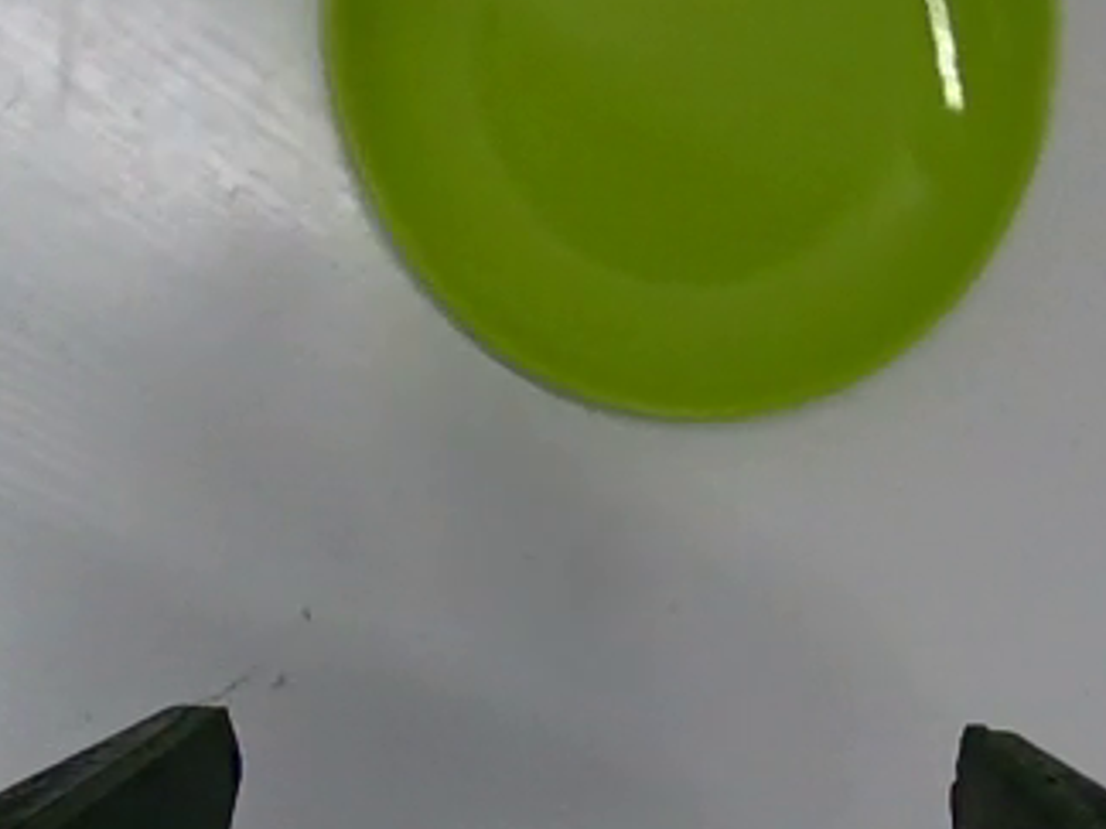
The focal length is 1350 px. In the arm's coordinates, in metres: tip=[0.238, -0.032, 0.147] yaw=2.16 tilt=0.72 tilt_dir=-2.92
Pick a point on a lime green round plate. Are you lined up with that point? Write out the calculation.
Lime green round plate: at (691, 76)
Where the gripper would land if lowered straight down: (409, 538)
Offset right in the picture ≈ 0.060 m
Offset up in the picture ≈ 0.095 m
Picture right, in the arm's axes = (cos(yaw), sin(yaw)) = (cos(2.16), sin(2.16)) = (-0.556, 0.831)
Picture up, in the arm's axes = (-sin(yaw), cos(yaw)) = (-0.831, -0.556)
Move = offset right × picture right + offset up × picture up = 0.060 × (-0.556, 0.831) + 0.095 × (-0.831, -0.556) = (-0.112, -0.003) m
Target = tip + move = (0.238, -0.032) + (-0.112, -0.003) = (0.126, -0.035) m
Length of the move = √((-0.112)² + (-0.003)²) = 0.112 m
Lined up (within 0.02 m)? 0.112 ≥ 0.02, so no
